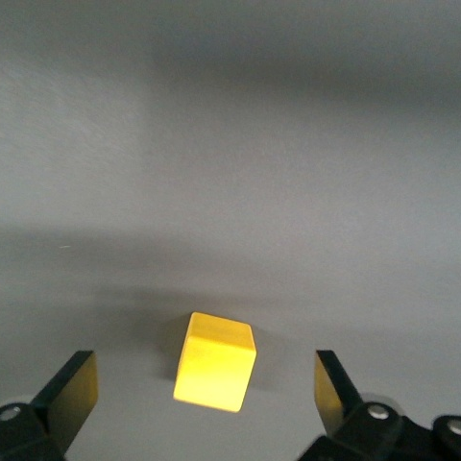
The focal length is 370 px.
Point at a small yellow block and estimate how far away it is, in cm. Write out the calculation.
Position in the image: (218, 352)
Opposite edges: (205, 405), (227, 319)
Size in the image = sqrt((227 - 205)^2 + (405 - 319)^2) = 89 px
Physical size: about 6.6 cm
Distance from the camera = focal length * physical size / size in the image = 370 * 6.6 / 89 = 27.4 cm
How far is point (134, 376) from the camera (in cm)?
31.6
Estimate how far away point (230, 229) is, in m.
0.301
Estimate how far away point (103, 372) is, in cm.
31.4
